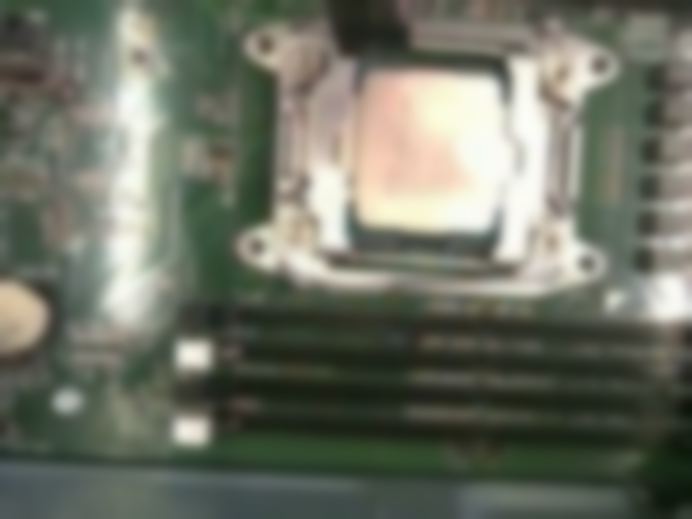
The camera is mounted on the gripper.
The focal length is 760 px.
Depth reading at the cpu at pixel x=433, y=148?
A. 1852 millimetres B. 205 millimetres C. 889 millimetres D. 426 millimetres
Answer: B
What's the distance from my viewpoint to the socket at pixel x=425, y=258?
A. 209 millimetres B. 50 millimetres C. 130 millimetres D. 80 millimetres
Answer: A
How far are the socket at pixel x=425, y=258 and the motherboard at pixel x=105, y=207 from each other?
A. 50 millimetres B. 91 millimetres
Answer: B
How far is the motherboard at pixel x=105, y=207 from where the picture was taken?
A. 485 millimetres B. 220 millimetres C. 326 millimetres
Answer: B
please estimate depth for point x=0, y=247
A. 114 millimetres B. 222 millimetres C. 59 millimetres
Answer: B
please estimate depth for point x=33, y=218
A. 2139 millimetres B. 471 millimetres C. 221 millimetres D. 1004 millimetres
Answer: C
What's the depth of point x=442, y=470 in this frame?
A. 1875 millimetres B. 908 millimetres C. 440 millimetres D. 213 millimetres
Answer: D
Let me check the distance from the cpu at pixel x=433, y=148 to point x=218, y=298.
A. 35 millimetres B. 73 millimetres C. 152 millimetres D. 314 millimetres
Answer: B
